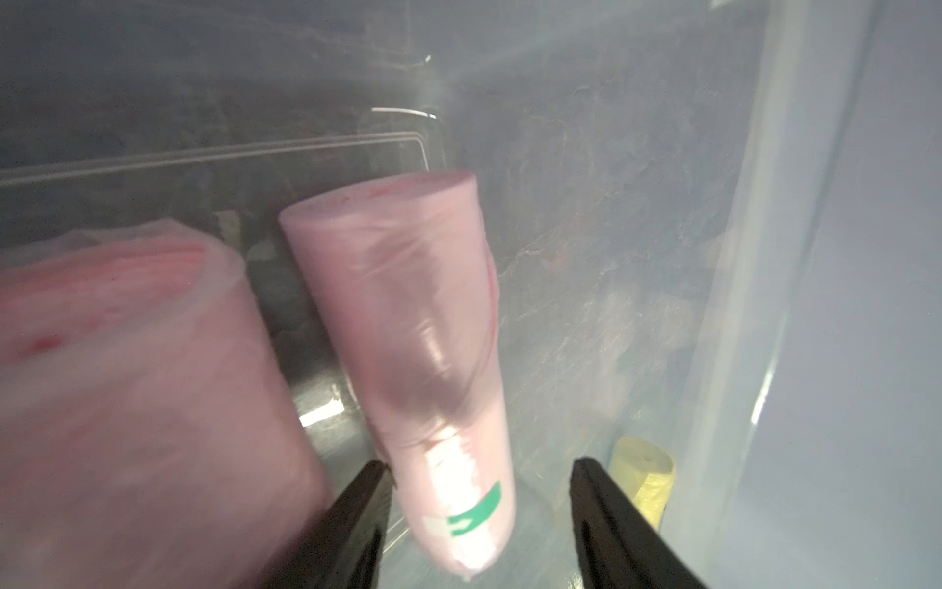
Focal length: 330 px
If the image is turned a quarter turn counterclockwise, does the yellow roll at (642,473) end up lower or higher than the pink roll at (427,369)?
higher
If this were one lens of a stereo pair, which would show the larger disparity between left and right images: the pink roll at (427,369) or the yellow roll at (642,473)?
the pink roll
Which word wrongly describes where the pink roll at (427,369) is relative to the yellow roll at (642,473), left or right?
right
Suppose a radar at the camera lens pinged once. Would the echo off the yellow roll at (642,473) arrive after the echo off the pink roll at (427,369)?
yes
